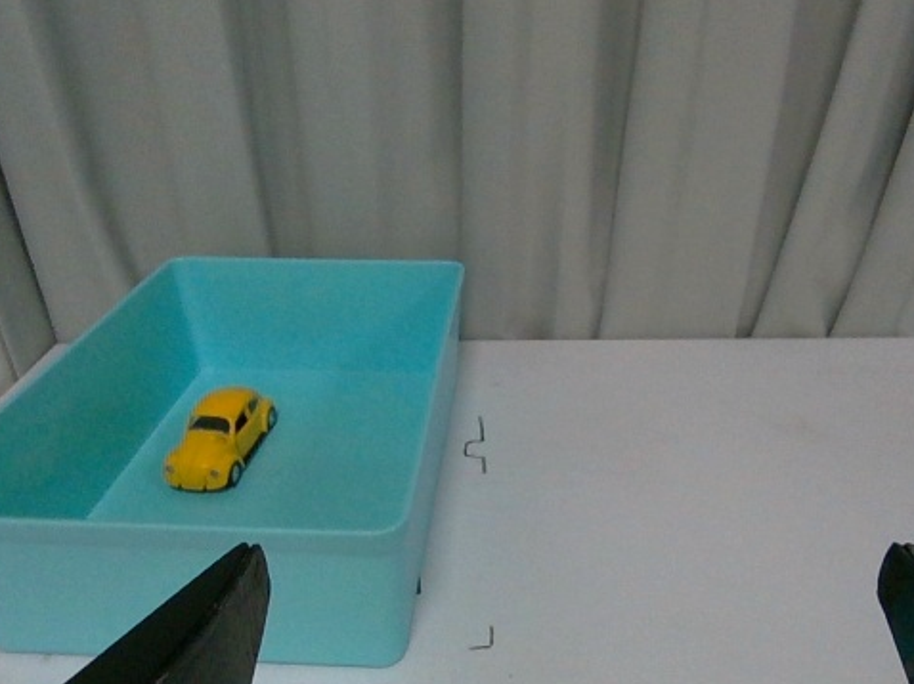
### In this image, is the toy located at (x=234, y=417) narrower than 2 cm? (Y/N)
N

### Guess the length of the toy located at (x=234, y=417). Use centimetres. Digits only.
8.1

